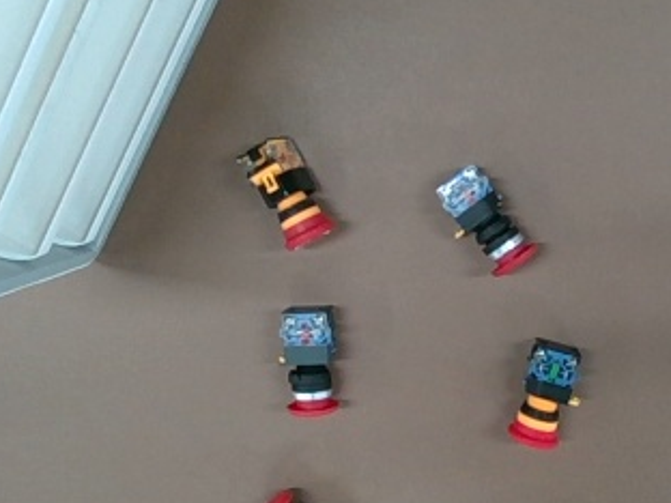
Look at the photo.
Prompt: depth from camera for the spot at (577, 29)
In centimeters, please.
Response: I'd estimate 57.2 cm.

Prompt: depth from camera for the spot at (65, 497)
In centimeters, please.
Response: I'd estimate 69.1 cm.

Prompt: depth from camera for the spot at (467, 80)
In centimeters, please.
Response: I'd estimate 59.1 cm.

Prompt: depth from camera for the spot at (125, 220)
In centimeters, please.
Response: I'd estimate 64.9 cm.

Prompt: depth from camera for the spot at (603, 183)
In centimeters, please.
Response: I'd estimate 58.4 cm.

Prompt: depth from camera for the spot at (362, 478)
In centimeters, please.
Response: I'd estimate 64.8 cm.

